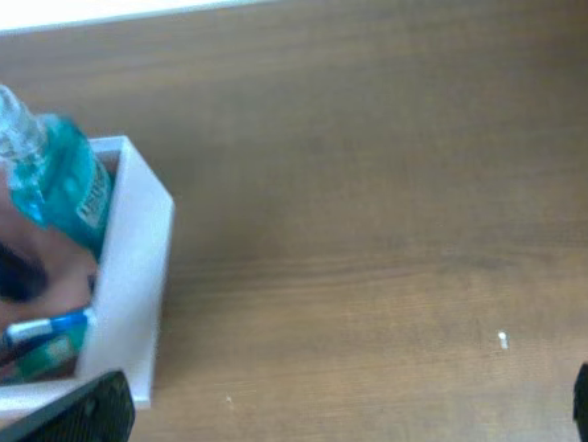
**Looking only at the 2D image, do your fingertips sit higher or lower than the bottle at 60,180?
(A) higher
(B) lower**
B

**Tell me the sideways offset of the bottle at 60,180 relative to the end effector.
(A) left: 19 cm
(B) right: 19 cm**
A

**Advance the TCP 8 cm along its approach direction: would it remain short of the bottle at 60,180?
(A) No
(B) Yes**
B

